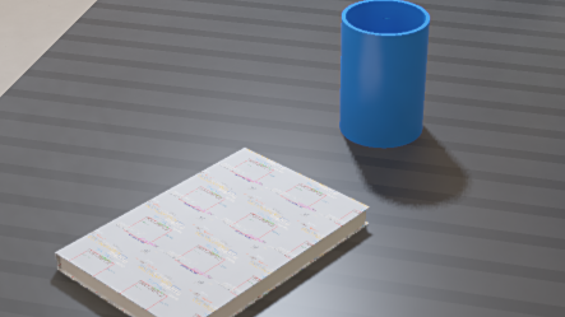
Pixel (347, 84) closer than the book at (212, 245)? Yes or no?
No
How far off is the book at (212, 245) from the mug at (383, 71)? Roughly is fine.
0.21 metres
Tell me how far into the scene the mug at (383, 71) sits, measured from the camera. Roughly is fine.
0.86 metres
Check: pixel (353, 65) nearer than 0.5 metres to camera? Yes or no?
No
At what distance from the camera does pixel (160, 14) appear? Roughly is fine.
1.13 metres
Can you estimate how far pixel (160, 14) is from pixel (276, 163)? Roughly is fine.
0.34 metres
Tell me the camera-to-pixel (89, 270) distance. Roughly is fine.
0.74 metres
